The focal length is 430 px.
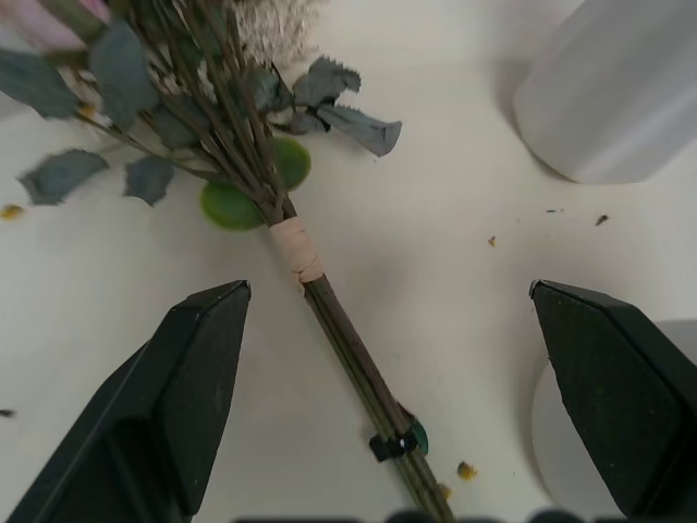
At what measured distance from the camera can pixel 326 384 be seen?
0.524 feet

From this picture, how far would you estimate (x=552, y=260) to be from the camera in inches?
7.42

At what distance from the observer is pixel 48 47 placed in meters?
0.137

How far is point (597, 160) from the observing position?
18.1 centimetres

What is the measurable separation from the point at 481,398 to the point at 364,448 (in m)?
0.049

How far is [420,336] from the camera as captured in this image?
17.0cm

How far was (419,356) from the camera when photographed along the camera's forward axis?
0.167 meters

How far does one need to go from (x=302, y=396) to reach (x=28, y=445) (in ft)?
0.301

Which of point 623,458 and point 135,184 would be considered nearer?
point 623,458

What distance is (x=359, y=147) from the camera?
189 mm

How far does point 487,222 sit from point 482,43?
9.9 centimetres

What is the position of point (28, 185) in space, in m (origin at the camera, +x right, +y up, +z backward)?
(-0.114, 0.028, -0.151)

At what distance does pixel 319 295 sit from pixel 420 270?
47 mm

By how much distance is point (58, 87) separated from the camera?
13.9 centimetres

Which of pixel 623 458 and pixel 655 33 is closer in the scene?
pixel 623 458

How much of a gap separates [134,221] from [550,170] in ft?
0.605

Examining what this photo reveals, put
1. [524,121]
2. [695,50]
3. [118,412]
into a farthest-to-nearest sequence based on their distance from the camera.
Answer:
[524,121], [695,50], [118,412]

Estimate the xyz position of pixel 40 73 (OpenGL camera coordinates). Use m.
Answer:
(-0.098, 0.061, -0.134)

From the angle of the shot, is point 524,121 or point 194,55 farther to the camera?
point 524,121

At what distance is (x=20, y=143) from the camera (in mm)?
168

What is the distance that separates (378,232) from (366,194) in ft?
0.058

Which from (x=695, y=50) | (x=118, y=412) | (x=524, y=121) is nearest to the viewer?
(x=118, y=412)

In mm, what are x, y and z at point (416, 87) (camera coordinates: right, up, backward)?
(32, 84, -203)
